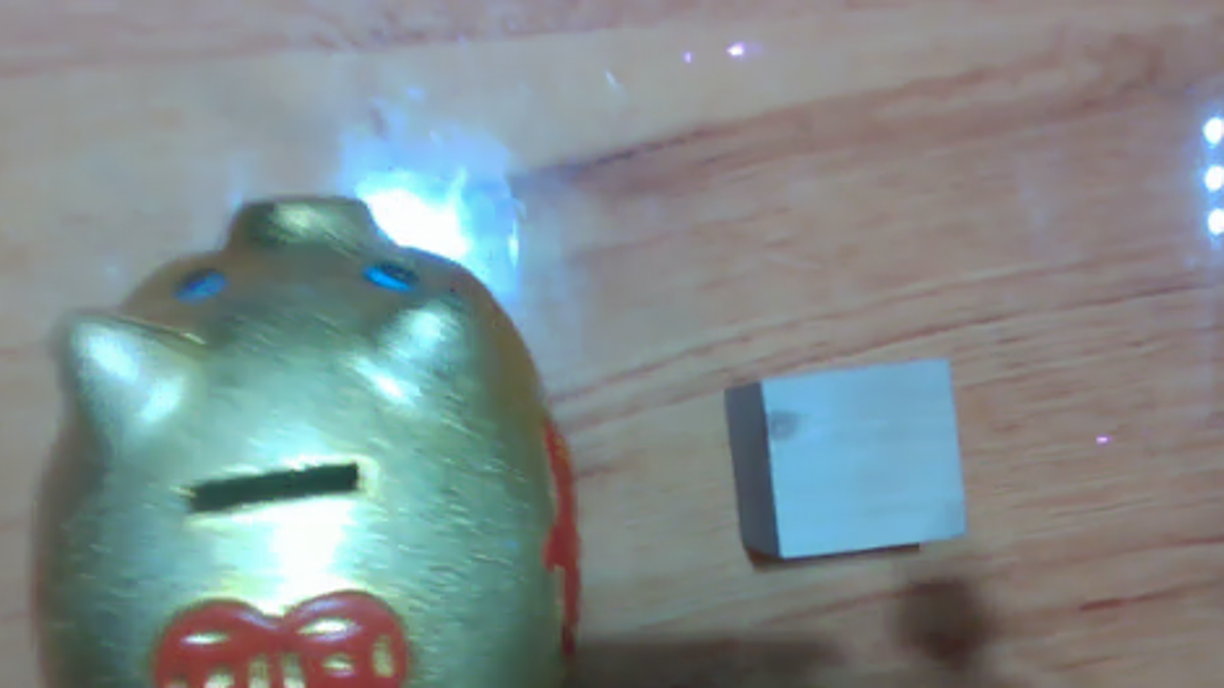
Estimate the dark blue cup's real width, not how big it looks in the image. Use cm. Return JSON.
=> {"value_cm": null}
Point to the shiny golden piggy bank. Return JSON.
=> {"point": [298, 522]}
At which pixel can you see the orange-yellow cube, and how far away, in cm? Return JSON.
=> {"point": null, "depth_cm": null}
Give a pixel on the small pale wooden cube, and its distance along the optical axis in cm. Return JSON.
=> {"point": [850, 457], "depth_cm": 31.4}
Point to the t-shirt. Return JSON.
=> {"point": null}
